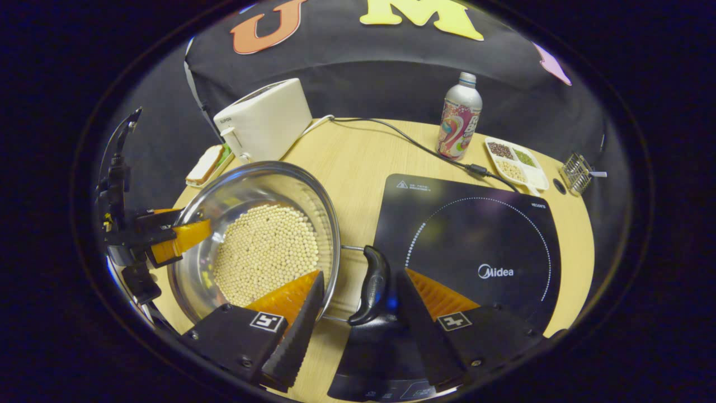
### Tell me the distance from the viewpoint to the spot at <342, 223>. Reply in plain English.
The range from the camera to the spot at <342, 223> is 26.1 centimetres.

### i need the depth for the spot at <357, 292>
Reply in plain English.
In camera coordinates, the spot at <357, 292> has a depth of 19.7 centimetres.

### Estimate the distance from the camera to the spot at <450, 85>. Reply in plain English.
Along the camera's viewing axis, the spot at <450, 85> is 36.5 centimetres out.

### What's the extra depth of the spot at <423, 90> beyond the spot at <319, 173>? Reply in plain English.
The difference in camera distance, the spot at <423, 90> minus the spot at <319, 173>, is 7.8 centimetres.

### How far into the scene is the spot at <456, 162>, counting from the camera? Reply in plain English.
The scene depth at the spot at <456, 162> is 30.8 centimetres.

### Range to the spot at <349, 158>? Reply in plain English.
The distance from the camera to the spot at <349, 158> is 35.6 centimetres.

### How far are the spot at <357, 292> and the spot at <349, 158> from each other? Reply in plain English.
The spot at <349, 158> lies at a distance from the spot at <357, 292> of about 27.9 centimetres.

